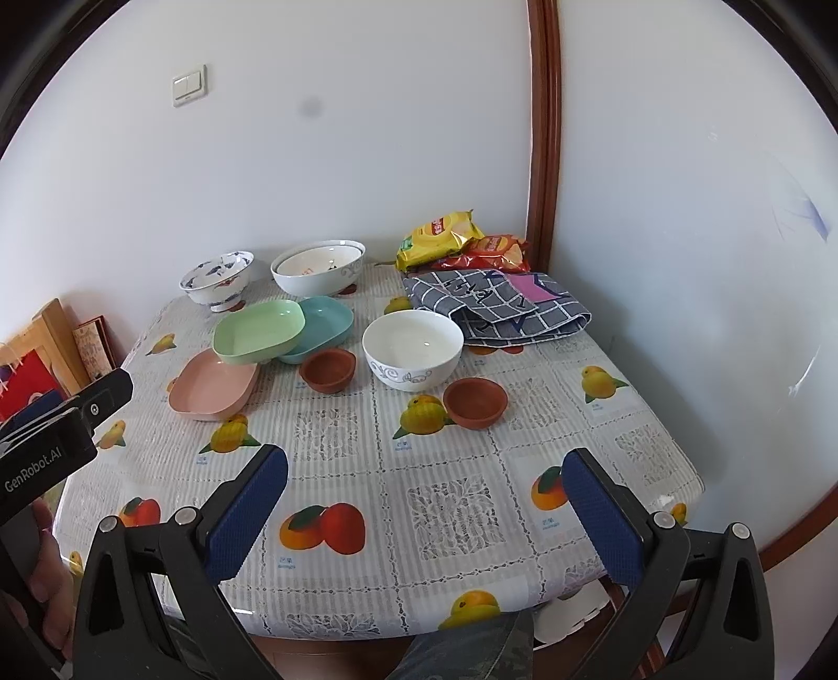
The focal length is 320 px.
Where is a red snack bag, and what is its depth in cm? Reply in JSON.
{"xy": [502, 251], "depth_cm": 60.2}
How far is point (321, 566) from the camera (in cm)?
23.1
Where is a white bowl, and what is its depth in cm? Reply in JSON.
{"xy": [411, 348], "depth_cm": 43.4}
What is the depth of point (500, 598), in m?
0.211
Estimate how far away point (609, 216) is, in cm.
52.2
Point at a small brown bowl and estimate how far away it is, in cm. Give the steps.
Location: (475, 402)
Edges: (443, 403), (507, 403)
Span in pixels = 507 - 443 = 64 px
Real span ≈ 7.0 cm
Depth = focal length × real span / span in pixels = 320 × 7.0 / 64 = 35.0 cm
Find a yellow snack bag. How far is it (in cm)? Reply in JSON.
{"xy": [443, 237], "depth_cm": 60.3}
